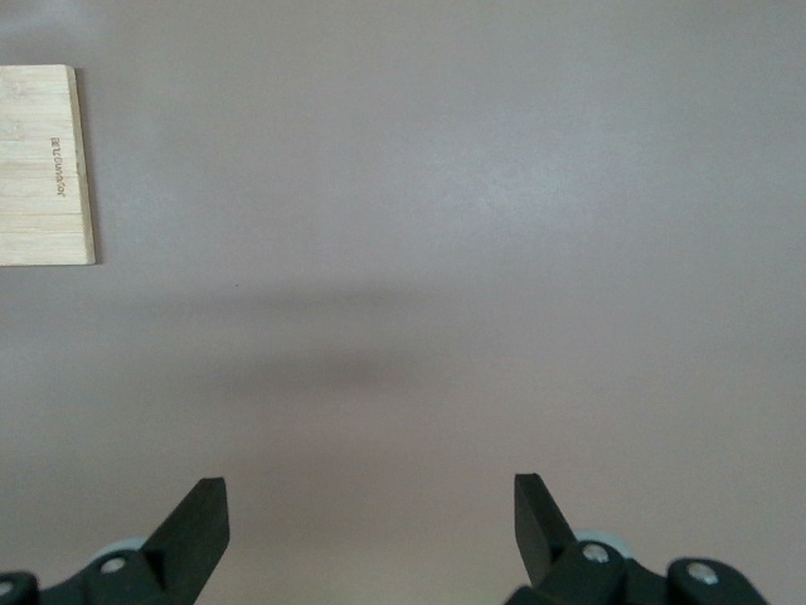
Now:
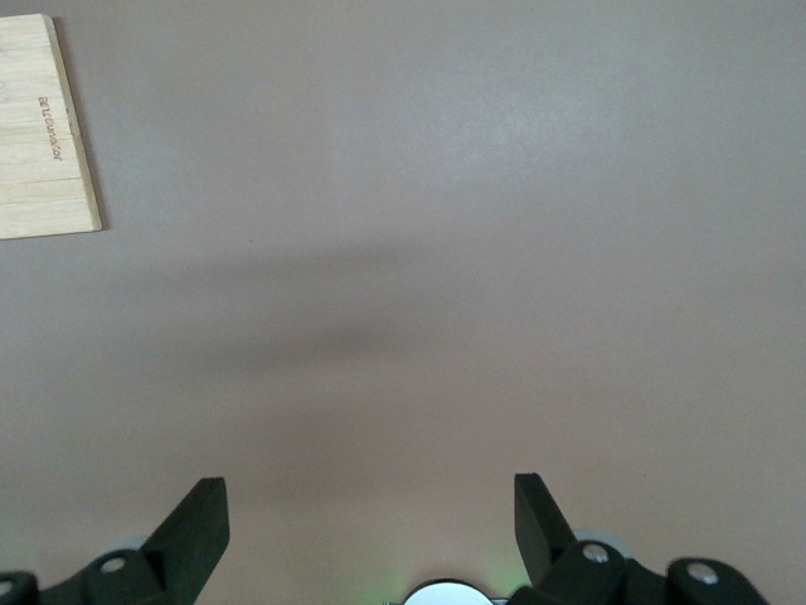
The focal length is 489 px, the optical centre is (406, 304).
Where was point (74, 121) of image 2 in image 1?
[82, 161]
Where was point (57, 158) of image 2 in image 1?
[61, 194]
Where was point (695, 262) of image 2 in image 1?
[664, 338]
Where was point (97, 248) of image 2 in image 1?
[88, 281]
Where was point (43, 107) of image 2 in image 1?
[54, 147]
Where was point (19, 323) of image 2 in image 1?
[2, 348]
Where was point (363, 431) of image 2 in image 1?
[331, 481]
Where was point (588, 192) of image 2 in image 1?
[563, 263]
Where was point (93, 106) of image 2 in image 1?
[102, 149]
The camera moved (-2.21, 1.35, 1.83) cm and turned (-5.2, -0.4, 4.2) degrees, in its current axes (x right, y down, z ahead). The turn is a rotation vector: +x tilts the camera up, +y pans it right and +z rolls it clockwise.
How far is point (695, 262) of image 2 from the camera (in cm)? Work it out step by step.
Match in image 1: (664, 338)
Lens distortion: small
Corrected for the turn = (664, 338) rotated by (5.2, 0.4, -4.2) degrees = (668, 274)
Disparity in x = 668 − 695 = -27 px
Pixels from centre = 668 − 406 = 262 px
Depth = (focal length × move right − pixels from centre × move ahead) / disparity = (489 × (-2.21) − 262 × 1.83) / (-27) = (-1080.69 − 479.46) / (-27) = -1560.15 / (-27) = 57.8 cm
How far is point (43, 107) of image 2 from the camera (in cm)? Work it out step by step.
Match in image 1: (54, 147)
Lens distortion: small
Corrected for the turn = (54, 147) rotated by (5.2, 0.4, -4.2) degrees = (36, 125)
Disparity in y = 125 − 107 = 18 px
Pixels from centre = 125 − 304 = -179 px
Depth = (focal length × move down − pixels from centre × move ahead) / disparity = (489 × 1.35 − (-179) × 1.83) / 18 = (660.15 − (-327.57)) / 18 = 987.72 / 18 = 54.9 cm
